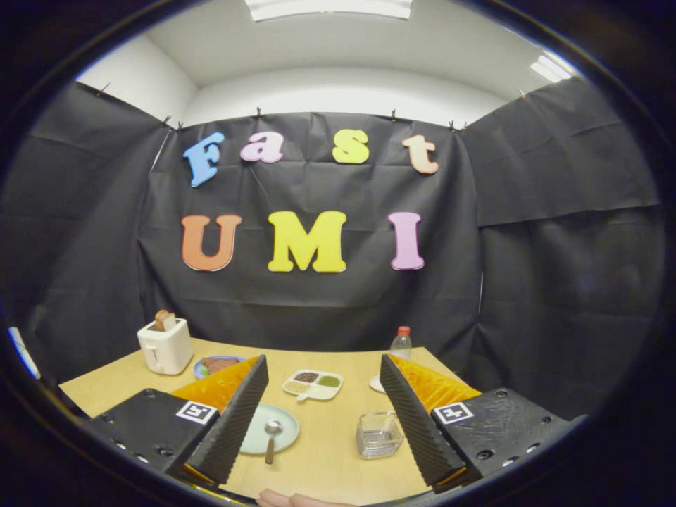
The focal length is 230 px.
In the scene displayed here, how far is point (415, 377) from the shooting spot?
10.3 centimetres

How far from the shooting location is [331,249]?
104.8 cm

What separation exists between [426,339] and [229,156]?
4.968 ft

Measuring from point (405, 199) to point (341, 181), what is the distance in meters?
0.34

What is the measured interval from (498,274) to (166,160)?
1.90m

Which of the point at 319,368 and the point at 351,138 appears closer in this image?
the point at 319,368

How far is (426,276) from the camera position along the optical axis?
3.493 feet

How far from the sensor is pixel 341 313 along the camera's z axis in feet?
3.31

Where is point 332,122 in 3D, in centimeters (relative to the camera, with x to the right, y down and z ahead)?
(-2.6, -89.3, 113.6)

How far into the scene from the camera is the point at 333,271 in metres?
1.04

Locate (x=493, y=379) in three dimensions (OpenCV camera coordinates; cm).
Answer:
(76.8, 69.2, 72.2)

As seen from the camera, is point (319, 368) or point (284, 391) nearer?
point (284, 391)

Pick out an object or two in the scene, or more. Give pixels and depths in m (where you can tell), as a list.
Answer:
- white toaster (165, 345): 0.464 m
- pale green plate (287, 420): 0.368 m
- red cap (404, 331): 0.554 m
- white divided tray (313, 384): 0.556 m
- wooden table (326, 464)
- wire cutlery holder (379, 433)

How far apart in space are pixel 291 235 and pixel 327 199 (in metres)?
0.27

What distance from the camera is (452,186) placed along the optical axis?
111.3 centimetres

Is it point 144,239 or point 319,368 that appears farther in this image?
point 144,239

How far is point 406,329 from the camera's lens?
0.56 m

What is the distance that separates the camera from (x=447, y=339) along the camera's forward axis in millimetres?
978
